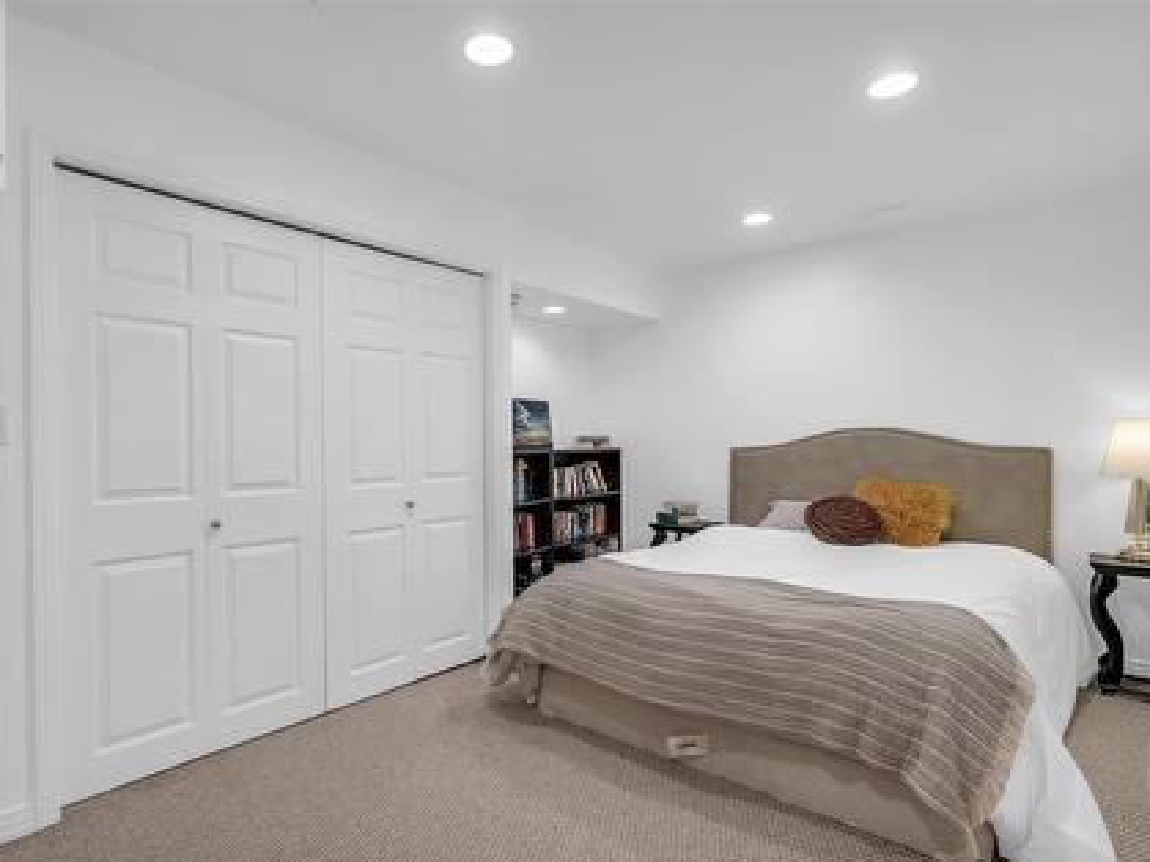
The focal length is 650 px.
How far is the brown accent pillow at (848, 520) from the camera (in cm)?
331.8
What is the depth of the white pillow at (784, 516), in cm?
382.0
